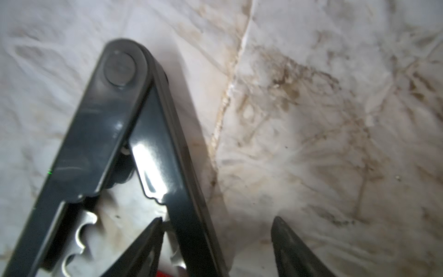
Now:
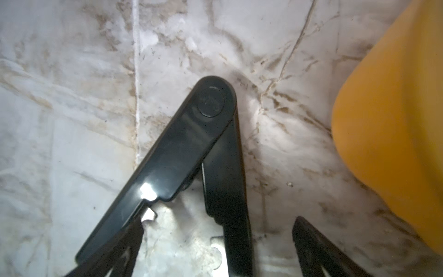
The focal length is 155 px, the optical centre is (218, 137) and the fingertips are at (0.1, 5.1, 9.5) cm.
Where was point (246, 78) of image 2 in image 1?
[388, 45]
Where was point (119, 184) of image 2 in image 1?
[199, 112]
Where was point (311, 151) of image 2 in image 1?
[432, 151]
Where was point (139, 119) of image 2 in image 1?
[246, 45]
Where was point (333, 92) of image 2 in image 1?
out of view
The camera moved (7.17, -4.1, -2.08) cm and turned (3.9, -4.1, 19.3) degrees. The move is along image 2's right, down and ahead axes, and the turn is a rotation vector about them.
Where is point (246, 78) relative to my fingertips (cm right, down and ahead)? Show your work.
In image 1: (388, 45)
Lens distortion: small
Without the rotation = (388, 45) rotated by (-3.9, 4.1, -19.3) degrees = (364, -1)
Parallax in x = 364 − 246 = 118 px
Pixels from centre = 364 − 218 = 146 px
Depth = (focal length × move right − pixels from centre × move ahead) / parallax = (155 × 7.17 − 146 × (-2.08)) / 118 = (1111.35 − (-303.68)) / 118 = 1415.03 / 118 = 12.0 cm
Right of the camera ≈ 2.2 cm
Down from the camera ≈ -4.2 cm
From the fingertips = (right, down, depth) − fingertips = (2.2, -4.2, 12.0) − (0.1, 5.1, 9.5) = (2.1, -9.3, 2.5) cm
Between the fingers? no
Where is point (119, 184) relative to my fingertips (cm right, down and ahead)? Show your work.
In image 1: (199, 112)
Lens distortion: small
Without the rotation = (199, 112) rotated by (-3.9, 4.1, -19.3) degrees = (205, 128)
Parallax in x = 205 − 119 = 86 px
Pixels from centre = 205 − 218 = -13 px
Depth = (focal length × move right − pixels from centre × move ahead) / parallax = (155 × 7.17 − (-13) × (-2.08)) / 86 = (1111.35 − 27.04) / 86 = 1084.31 / 86 = 12.6 cm
Right of the camera ≈ -8.0 cm
Down from the camera ≈ 3.6 cm
From the fingertips = (right, down, depth) − fingertips = (-8.0, 3.6, 12.6) − (0.1, 5.1, 9.5) = (-8.1, -1.5, 3.1) cm
Between the fingers? no
